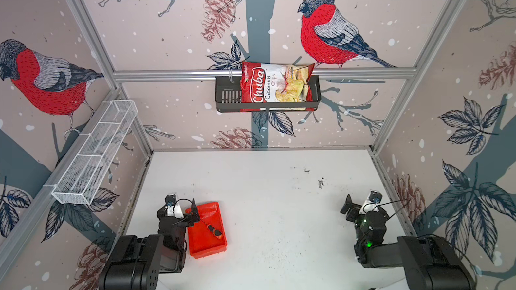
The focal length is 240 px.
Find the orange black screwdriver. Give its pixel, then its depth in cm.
(217, 233), 90.5 cm
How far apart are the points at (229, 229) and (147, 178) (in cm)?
48.6
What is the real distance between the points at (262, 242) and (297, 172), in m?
0.390
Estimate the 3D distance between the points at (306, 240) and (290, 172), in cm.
34.2
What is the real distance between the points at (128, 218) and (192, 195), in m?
0.289
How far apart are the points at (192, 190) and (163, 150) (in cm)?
34.0
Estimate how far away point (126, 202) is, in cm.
109.3
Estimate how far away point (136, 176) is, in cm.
118.1
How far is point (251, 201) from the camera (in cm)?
103.4
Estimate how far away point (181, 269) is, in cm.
71.1
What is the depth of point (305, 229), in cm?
94.7
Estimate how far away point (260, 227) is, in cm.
95.2
